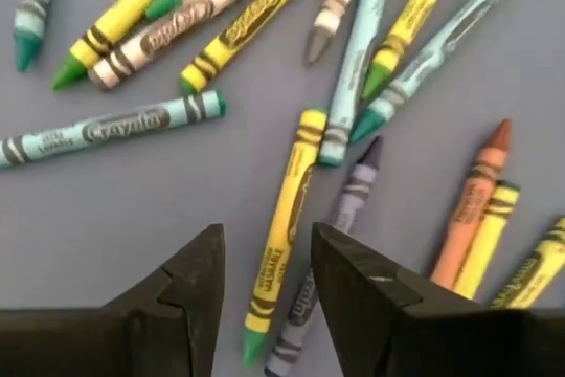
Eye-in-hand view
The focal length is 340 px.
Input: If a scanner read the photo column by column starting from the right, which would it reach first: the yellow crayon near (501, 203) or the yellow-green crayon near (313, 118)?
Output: the yellow crayon
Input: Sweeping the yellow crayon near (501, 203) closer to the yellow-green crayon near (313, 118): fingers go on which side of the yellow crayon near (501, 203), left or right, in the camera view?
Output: right
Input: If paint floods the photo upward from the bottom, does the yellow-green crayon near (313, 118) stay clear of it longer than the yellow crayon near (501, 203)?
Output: yes
